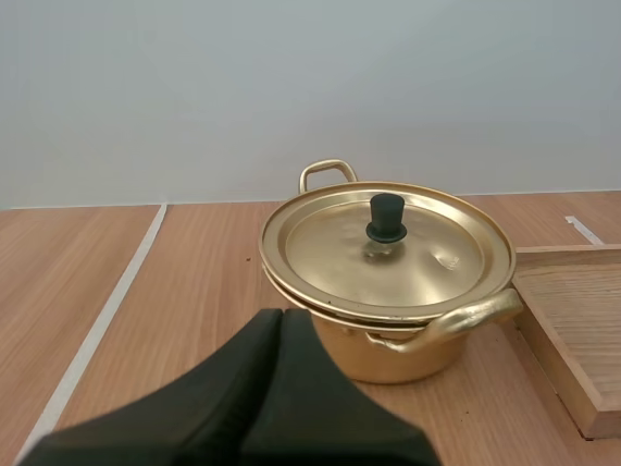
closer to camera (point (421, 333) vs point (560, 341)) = point (421, 333)
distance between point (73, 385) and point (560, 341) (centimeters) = 31.8
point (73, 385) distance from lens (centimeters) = 28.4
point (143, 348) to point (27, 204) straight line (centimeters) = 30.5
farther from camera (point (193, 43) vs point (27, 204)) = point (27, 204)
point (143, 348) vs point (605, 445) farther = point (143, 348)
